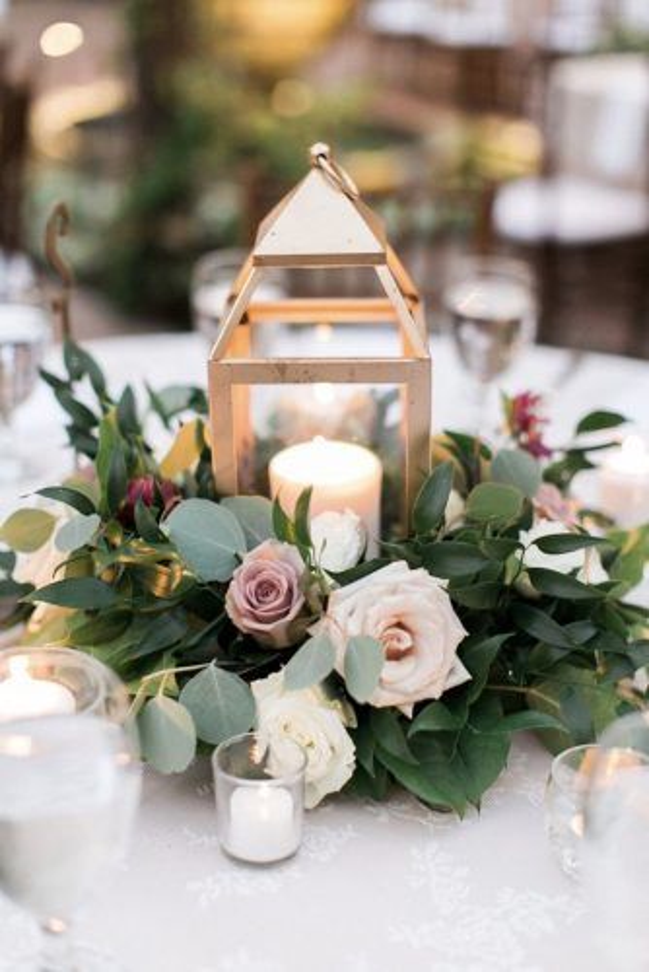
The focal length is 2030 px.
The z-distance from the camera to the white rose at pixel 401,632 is 1.2 meters.
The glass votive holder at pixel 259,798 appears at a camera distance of 1.1 meters.
